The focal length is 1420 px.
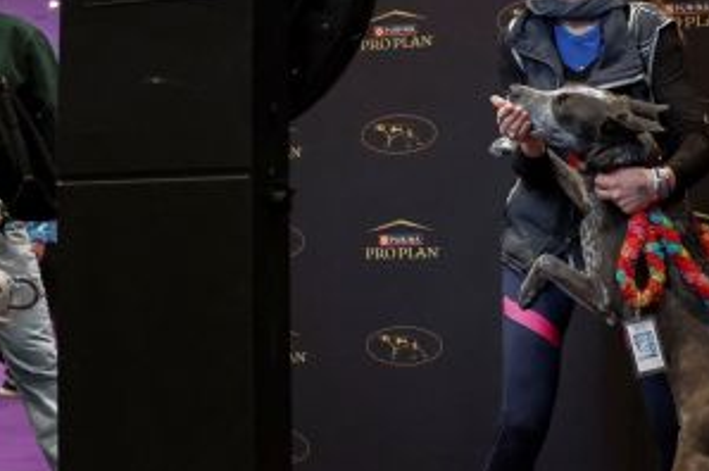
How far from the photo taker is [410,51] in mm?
4745

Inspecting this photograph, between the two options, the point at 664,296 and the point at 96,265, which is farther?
the point at 664,296

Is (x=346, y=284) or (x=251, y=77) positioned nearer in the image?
(x=251, y=77)

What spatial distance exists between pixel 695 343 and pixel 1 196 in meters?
2.19

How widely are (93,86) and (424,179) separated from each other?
9.67ft

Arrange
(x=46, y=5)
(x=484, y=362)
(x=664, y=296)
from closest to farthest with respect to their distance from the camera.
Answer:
(x=664, y=296) < (x=484, y=362) < (x=46, y=5)

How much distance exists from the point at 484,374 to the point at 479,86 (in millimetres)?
934

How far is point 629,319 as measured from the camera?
334cm

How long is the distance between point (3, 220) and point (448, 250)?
1430 mm

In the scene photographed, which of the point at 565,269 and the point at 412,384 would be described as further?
the point at 412,384

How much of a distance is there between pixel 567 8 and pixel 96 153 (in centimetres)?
204

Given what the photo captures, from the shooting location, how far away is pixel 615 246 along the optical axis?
340 cm

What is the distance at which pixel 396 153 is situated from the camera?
15.6 ft

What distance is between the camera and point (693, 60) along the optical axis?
4.44 meters

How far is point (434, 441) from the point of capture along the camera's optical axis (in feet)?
15.3

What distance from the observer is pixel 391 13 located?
4.77 meters

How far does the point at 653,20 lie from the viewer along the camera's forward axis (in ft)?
11.6

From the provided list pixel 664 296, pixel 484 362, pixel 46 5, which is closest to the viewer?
pixel 664 296

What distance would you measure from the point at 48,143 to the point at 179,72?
3.06 metres

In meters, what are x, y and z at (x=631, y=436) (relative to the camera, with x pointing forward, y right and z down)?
(4.46, 0.85, 0.62)

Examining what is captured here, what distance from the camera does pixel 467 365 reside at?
464cm

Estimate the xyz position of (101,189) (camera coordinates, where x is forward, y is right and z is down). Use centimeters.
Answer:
(181, -32, -6)

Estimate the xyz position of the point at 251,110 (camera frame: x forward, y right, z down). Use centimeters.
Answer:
(173, -13, -15)
